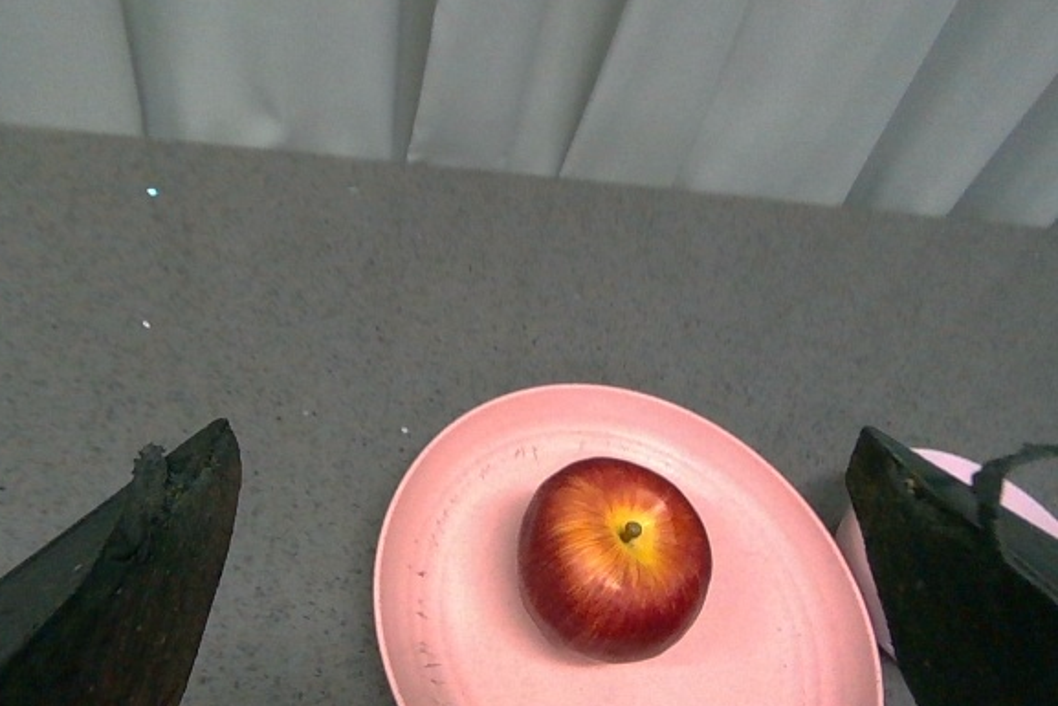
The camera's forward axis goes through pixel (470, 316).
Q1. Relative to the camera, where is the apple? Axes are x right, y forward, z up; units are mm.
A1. (56, 281, -89)

